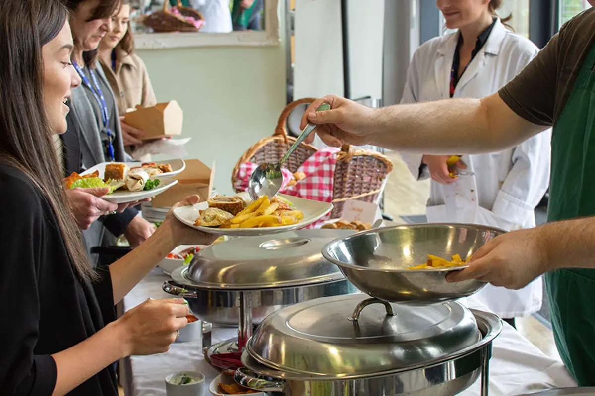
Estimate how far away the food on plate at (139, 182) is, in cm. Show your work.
Edges: (126, 178), (149, 178)
Real size ~ 6.2 cm
Size in pixels = 149 - 126 = 23 px
Focal length ~ 660 px
Depth = focal length * real size / size in pixels = 660 * 6.2 / 23 = 177.9 cm
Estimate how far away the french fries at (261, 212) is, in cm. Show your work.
Edges: (221, 225), (299, 222)
Real size ~ 15.7 cm
Size in pixels = sqrt((299 - 221)**2 + (225 - 222)**2) = 78 px
Depth = focal length * real size / size in pixels = 660 * 15.7 / 78 = 132.8 cm
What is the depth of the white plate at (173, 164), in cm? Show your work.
Edges: (82, 172), (185, 167)
Real size ~ 31.4 cm
Size in pixels = sqrt((185 - 82)**2 + (172 - 167)**2) = 103 px
Depth = focal length * real size / size in pixels = 660 * 31.4 / 103 = 201.2 cm
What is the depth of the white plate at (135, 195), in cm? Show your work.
Edges: (110, 202), (176, 179)
Real size ~ 17.7 cm
Size in pixels = sqrt((176 - 110)**2 + (202 - 179)**2) = 70 px
Depth = focal length * real size / size in pixels = 660 * 17.7 / 70 = 166.9 cm
